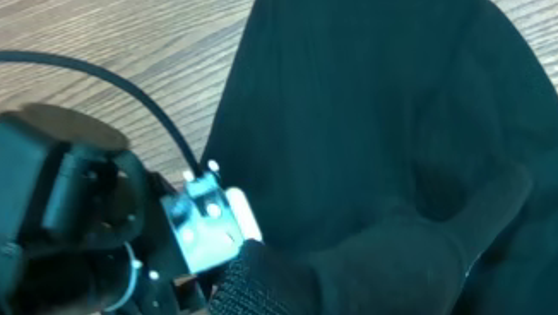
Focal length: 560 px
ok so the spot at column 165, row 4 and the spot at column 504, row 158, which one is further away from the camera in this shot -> spot at column 165, row 4
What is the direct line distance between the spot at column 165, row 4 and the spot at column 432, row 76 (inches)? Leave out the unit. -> 10.1
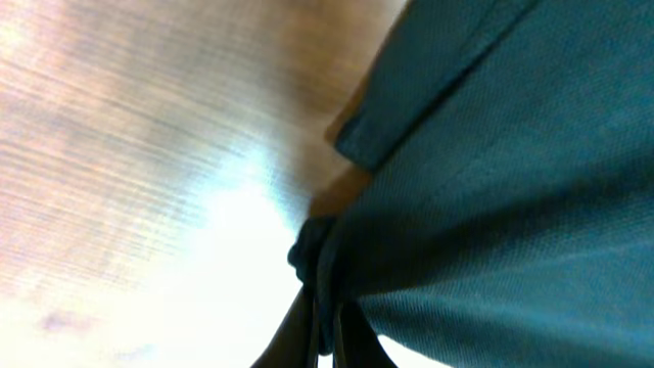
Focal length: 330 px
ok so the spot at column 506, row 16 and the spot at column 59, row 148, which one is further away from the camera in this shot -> spot at column 59, row 148
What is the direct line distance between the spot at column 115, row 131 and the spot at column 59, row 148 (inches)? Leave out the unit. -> 0.7
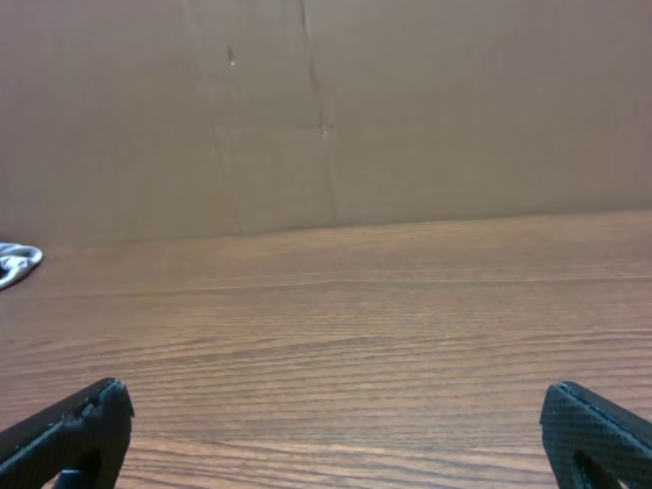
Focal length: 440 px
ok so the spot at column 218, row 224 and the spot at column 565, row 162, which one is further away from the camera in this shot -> spot at column 218, row 224
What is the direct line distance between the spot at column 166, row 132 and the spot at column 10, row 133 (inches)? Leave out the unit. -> 9.6
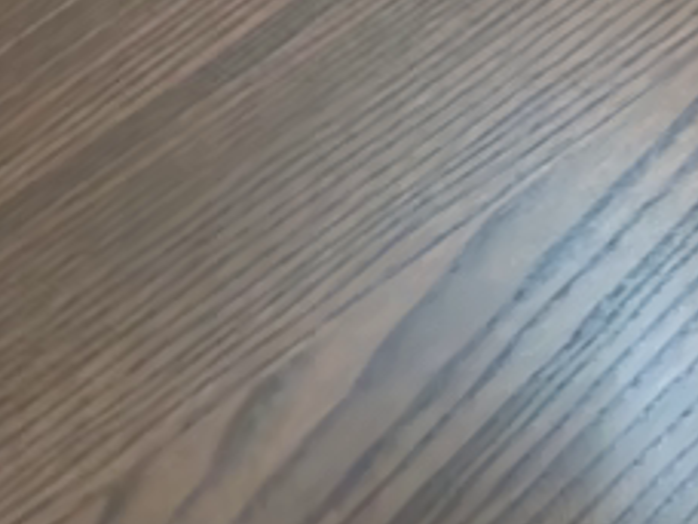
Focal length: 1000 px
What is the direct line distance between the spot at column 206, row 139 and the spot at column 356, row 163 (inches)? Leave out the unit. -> 1.8
